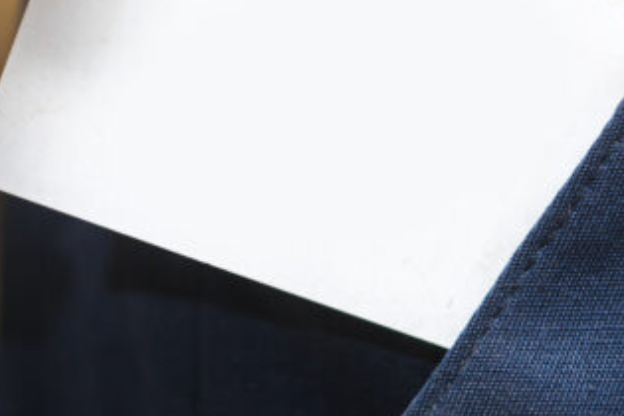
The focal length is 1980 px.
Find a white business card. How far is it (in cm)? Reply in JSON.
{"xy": [308, 90], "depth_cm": 26.9}
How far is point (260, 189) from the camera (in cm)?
27.0
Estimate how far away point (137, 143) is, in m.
0.269
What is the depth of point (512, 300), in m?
0.263
